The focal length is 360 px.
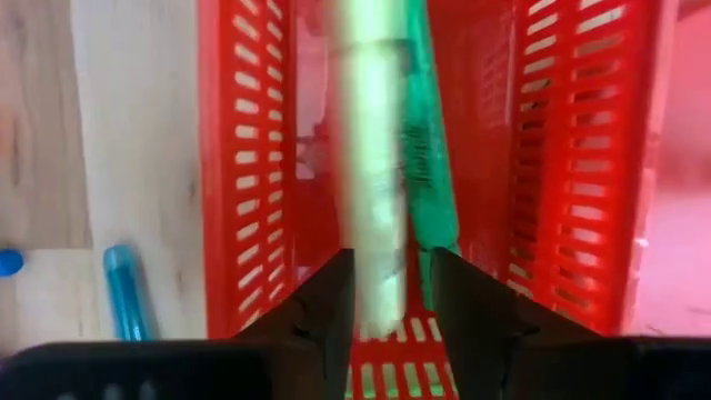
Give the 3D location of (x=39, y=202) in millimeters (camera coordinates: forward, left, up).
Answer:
(136, 124, -1)

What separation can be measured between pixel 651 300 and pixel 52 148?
233 millimetres

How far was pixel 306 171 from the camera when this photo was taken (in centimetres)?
13.9

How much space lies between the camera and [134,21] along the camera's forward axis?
0.130 meters

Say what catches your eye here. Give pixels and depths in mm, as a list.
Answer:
- blurred pale-green marker (372,167): 115 mm

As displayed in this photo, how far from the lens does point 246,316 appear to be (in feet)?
0.326

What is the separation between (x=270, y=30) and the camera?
11.0cm

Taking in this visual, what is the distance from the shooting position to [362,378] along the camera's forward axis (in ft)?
0.373

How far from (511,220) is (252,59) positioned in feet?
0.365

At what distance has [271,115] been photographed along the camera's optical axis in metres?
0.114

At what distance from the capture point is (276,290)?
122 millimetres

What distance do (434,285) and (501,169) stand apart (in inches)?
2.66

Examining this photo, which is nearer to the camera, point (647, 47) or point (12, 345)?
point (647, 47)

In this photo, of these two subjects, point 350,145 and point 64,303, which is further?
point 64,303

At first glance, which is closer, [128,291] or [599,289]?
[599,289]

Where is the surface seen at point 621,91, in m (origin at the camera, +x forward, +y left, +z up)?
(0.098, -0.071, 0.030)

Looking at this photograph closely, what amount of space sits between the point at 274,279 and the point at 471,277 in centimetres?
6.9

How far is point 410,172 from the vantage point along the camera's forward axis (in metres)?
0.123
